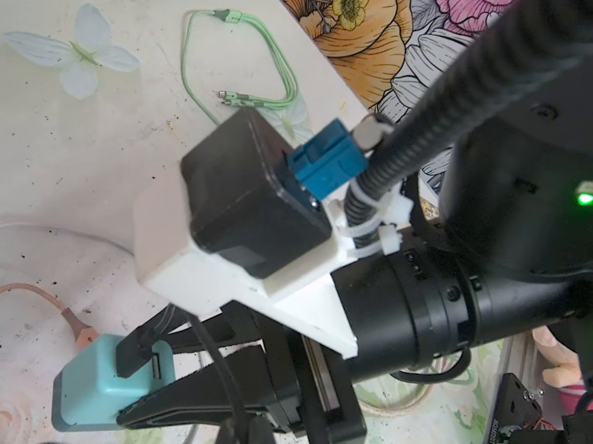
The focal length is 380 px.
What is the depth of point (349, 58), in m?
0.65
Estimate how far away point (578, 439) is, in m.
0.37
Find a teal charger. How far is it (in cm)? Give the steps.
Pixel: (90, 398)
Edge pixels: (81, 352), (128, 405)
Apparent size = √((128 − 81)² + (405 − 352)²) = 71 px
Real size ≈ 3.0 cm
Distance from the camera = focal length × real size ÷ apparent size = 380 × 3.0 ÷ 71 = 16.1 cm
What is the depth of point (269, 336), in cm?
15.0
